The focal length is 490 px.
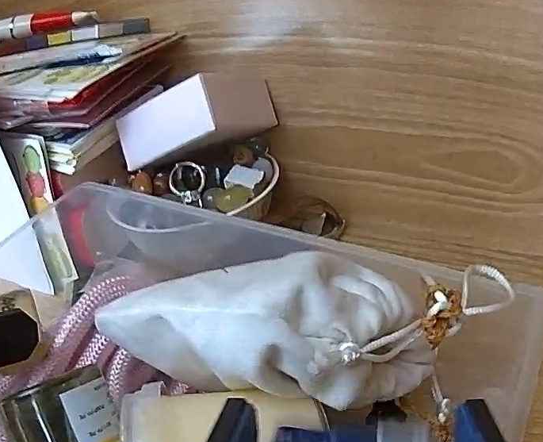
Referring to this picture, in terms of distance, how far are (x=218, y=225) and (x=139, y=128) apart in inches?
3.80

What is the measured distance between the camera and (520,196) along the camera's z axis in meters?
0.278

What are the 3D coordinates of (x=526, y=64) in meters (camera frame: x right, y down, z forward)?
(0.138, -0.093, 0.240)

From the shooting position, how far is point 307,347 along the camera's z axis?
0.135 meters

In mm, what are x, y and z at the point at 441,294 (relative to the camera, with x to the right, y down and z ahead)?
(54, 23, 150)

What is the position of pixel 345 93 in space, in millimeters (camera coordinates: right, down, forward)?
(44, -80, 297)

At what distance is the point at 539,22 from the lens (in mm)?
225

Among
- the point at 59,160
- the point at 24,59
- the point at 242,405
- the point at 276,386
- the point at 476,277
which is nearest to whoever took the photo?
the point at 242,405

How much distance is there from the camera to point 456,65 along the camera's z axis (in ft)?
0.849

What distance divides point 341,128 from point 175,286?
190 millimetres

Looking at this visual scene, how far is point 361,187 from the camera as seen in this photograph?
0.324 m

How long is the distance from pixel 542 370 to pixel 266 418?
0.157 m

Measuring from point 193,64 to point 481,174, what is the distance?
0.676ft

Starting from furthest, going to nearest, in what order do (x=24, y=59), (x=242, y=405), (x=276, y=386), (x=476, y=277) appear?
(x=24, y=59) > (x=476, y=277) > (x=276, y=386) > (x=242, y=405)

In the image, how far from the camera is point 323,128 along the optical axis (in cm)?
31.6

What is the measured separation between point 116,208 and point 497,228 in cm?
23.6

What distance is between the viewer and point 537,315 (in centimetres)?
14.8

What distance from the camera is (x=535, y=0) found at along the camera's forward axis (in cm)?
21.9

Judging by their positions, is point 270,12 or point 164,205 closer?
point 164,205

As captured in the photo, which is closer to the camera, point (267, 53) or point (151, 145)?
point (151, 145)

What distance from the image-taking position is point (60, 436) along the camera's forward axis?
0.432ft

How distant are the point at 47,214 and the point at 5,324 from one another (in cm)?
14.1
